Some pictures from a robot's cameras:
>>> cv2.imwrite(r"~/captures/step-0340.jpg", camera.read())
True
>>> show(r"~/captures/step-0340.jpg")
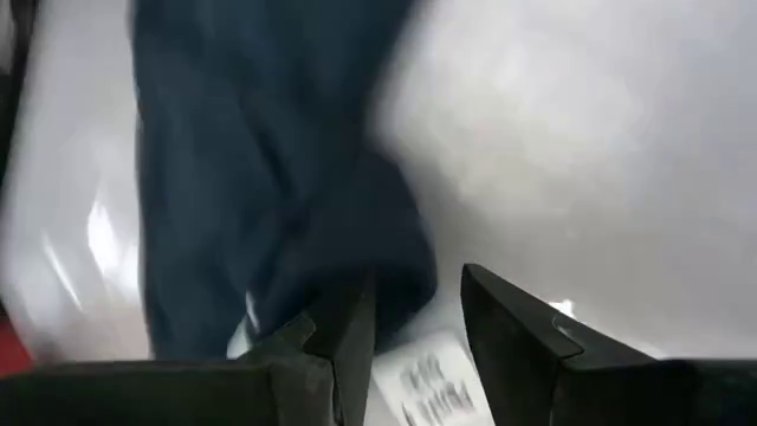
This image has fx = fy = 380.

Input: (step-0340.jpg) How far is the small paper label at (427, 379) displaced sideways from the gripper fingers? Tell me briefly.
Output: 0.009 m to the right, approximately.
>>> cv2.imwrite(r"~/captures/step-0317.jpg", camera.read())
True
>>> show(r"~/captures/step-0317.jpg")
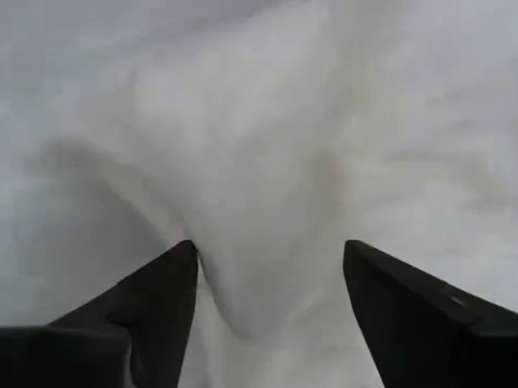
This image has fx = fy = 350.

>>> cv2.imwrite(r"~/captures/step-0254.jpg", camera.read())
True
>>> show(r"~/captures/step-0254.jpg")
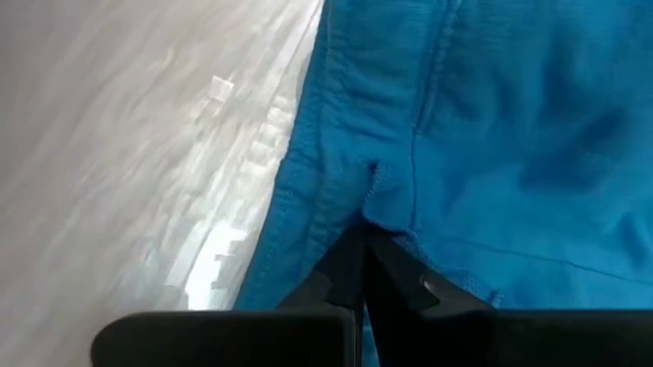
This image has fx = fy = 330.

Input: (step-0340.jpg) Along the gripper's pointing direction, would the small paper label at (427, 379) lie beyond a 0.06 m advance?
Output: no
